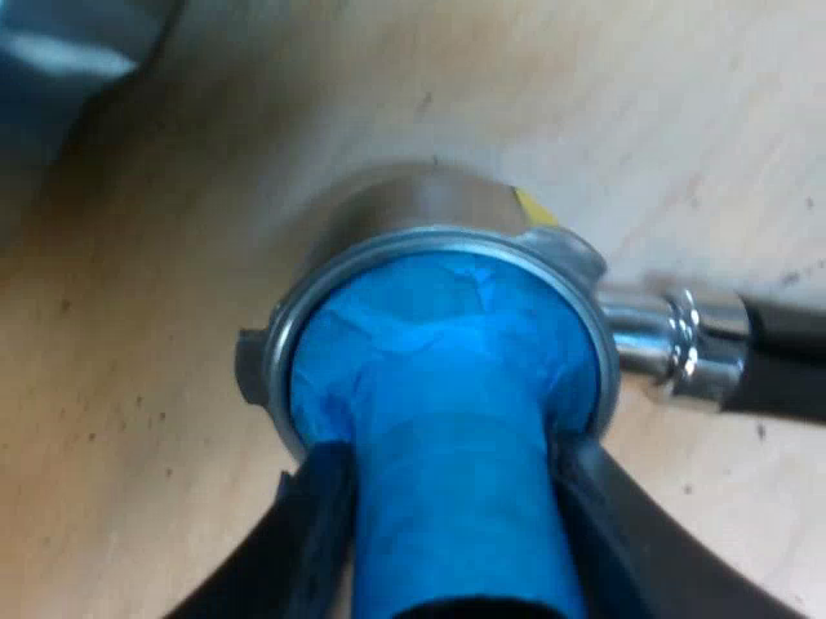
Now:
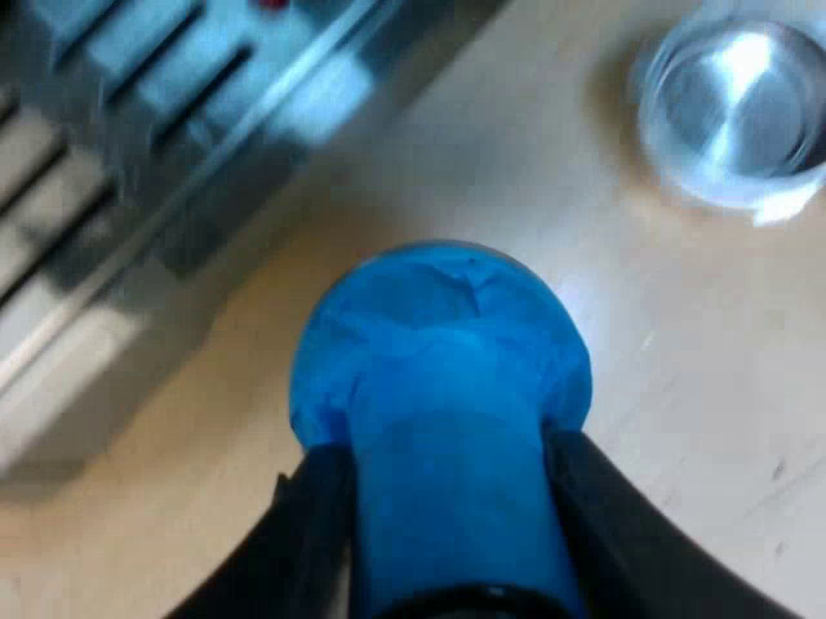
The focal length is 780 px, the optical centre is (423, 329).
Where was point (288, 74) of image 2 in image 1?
out of view
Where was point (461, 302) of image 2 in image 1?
moved
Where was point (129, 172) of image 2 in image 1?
out of view
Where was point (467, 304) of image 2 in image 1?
moved
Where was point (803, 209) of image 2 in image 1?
hidden
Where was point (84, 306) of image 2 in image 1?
out of view
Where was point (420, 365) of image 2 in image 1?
moved
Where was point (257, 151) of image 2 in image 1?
out of view
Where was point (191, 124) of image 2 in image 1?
out of view
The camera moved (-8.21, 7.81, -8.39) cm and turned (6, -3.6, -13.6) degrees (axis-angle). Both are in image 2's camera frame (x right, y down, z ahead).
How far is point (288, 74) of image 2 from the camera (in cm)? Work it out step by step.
Match in image 1: out of view, so can't triangulate
Estimated depth ≈ 19.3 cm
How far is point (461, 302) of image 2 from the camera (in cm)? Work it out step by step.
Match in image 1: it moved, so can't triangulate
Estimated depth ≈ 12.0 cm
